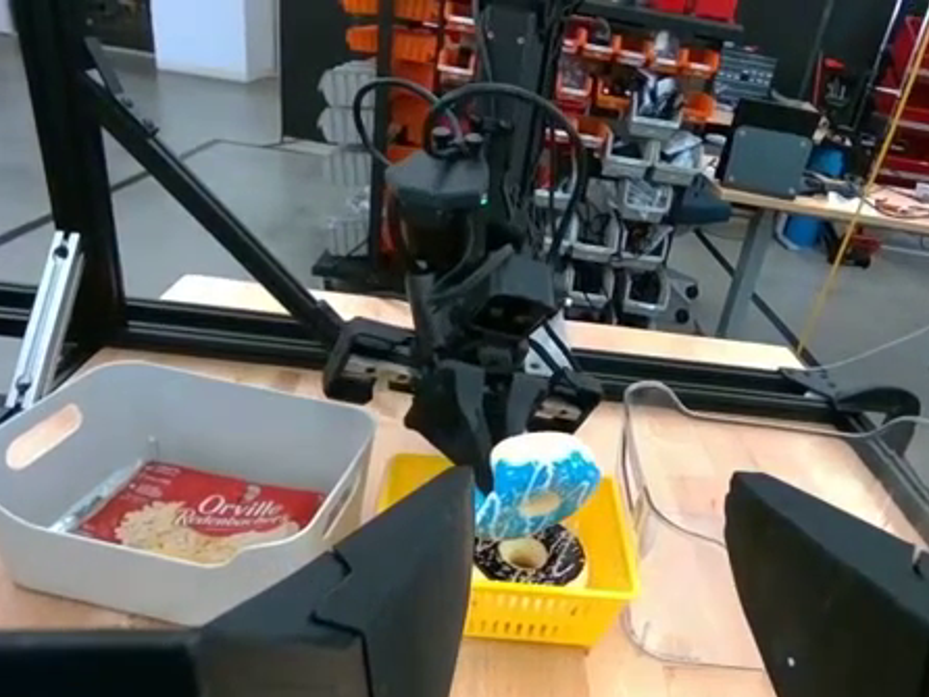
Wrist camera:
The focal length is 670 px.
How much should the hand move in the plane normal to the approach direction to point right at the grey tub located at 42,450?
31.0 cm left; 12.8 cm down
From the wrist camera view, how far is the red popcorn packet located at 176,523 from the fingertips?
around 39.7 cm
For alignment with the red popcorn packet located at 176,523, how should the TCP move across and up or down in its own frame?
23.6 cm left; 17.8 cm down
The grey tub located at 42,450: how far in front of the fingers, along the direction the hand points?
around 26.7 cm
